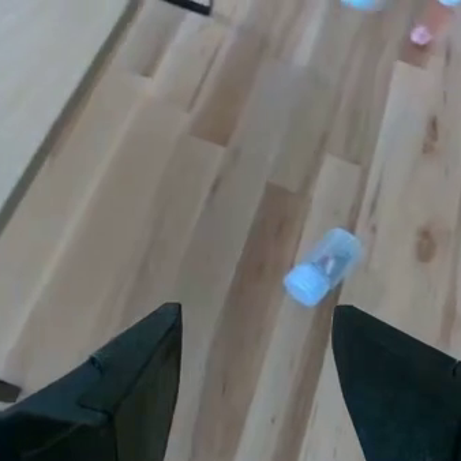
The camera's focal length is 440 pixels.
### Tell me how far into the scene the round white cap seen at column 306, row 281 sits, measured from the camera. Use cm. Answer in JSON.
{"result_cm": 33.8}

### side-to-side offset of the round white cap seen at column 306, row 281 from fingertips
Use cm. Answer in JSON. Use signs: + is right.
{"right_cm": 5.1}

